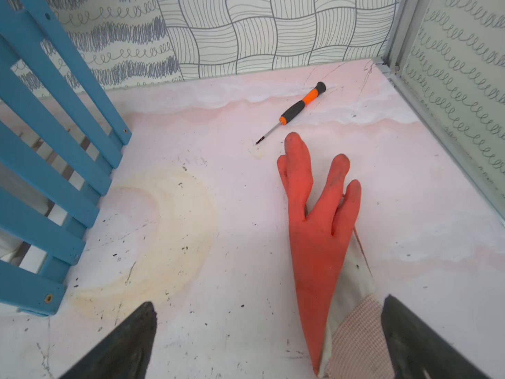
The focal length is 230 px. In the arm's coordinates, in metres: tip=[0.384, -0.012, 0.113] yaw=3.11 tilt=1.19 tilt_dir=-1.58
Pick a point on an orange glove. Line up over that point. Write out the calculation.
Orange glove: at (320, 233)
Going straight down, the gripper lands at: (272, 352)
Offset right in the picture ~ 0.041 m
Offset up in the picture ~ 0.072 m
Picture right, in the arm's axes = (cos(yaw), sin(yaw)) = (cos(3.11), sin(3.11)) = (-1.000, 0.032)
Picture up, in the arm's axes = (-sin(yaw), cos(yaw)) = (-0.032, -1.000)
Move = offset right * picture right + offset up * picture up = 0.041 * (-1.000, 0.032) + 0.072 * (-0.032, -1.000) = (-0.043, -0.071) m
Target = tip + move = (0.384, -0.012) + (-0.043, -0.071) = (0.341, -0.083) m
Distance to move = sqrt((-0.043)**2 + (-0.071)**2) = 0.083 m
Lined up to begin with (within 0.02 m)? 0.083 >= 0.02, so no
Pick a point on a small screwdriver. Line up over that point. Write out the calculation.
Small screwdriver: at (290, 113)
Going straight down, the gripper lands at: (272, 352)
Offset right in the picture ~ 0.027 m
Offset up in the picture ~ 0.247 m
Picture right, in the arm's axes = (cos(yaw), sin(yaw)) = (cos(3.11), sin(3.11)) = (-1.000, 0.032)
Picture up, in the arm's axes = (-sin(yaw), cos(yaw)) = (-0.032, -1.000)
Move = offset right * picture right + offset up * picture up = 0.027 * (-1.000, 0.032) + 0.247 * (-0.032, -1.000) = (-0.035, -0.246) m
Target = tip + move = (0.384, -0.012) + (-0.035, -0.246) = (0.349, -0.258) m
Distance to move = sqrt((-0.035)**2 + (-0.246)**2) = 0.248 m
Lined up to begin with (within 0.02 m)? 0.248 >= 0.02, so no
